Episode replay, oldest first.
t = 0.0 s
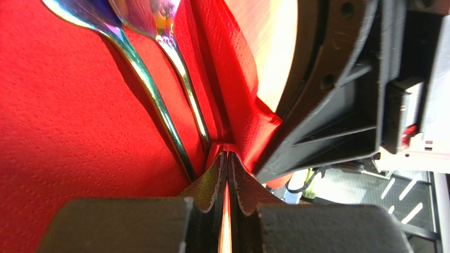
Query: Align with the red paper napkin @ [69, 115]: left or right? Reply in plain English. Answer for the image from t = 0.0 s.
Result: Measured against the claw, the red paper napkin @ [69, 115] lies left.
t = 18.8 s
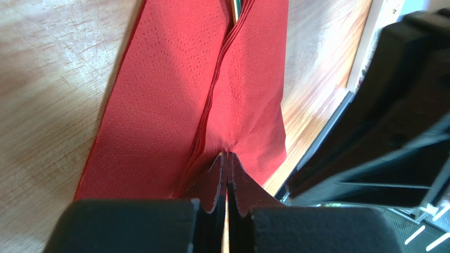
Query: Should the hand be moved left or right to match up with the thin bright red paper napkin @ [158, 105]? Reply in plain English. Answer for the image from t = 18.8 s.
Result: The side of the gripper that the thin bright red paper napkin @ [158, 105] is on is the left.
